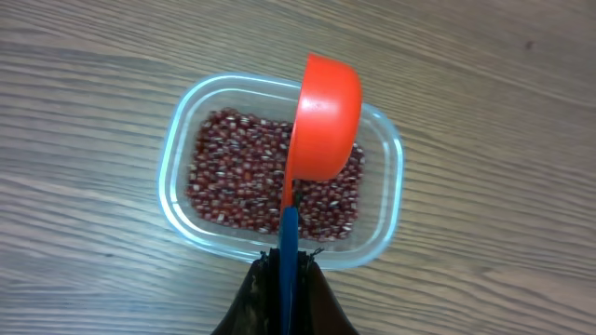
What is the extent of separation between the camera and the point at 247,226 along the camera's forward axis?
0.23 m

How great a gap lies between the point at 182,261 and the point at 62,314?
0.09 m

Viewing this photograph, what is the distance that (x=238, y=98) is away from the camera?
210mm

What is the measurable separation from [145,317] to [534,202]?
1.265 feet

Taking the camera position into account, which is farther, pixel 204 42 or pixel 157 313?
pixel 204 42

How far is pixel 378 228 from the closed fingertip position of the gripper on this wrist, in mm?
127

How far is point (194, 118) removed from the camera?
198 mm

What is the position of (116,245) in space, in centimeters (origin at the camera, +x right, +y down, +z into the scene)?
(-14.0, 6.2, 23.5)

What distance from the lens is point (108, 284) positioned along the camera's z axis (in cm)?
23.0

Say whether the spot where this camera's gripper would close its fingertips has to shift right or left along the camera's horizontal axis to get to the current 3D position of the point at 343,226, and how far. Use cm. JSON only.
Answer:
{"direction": "right", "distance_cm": 3.7}

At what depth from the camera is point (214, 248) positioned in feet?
0.59

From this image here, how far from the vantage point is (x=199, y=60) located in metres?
0.27

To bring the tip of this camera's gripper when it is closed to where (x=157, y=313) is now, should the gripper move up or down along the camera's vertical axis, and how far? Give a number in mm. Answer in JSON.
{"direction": "down", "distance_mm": 80}

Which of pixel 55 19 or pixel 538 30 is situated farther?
pixel 538 30

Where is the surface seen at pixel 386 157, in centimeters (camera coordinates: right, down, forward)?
(6.6, -0.6, 21.9)

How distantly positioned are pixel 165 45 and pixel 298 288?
26.0 cm

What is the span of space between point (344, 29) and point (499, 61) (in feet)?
0.60

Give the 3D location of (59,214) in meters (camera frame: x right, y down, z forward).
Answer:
(-0.182, 0.037, 0.231)

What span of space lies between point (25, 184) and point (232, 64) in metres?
0.19

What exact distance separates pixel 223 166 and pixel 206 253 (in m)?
0.08

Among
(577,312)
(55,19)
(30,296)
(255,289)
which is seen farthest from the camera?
(577,312)

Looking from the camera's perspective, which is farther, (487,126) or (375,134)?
(487,126)

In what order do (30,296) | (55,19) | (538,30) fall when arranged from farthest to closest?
(538,30)
(55,19)
(30,296)

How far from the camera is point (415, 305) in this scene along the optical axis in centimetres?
27.4

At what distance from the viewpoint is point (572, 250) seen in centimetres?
31.6

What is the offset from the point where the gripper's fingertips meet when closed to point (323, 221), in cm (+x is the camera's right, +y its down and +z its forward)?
(2.2, 0.9, 14.5)

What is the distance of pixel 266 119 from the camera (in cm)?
23.6
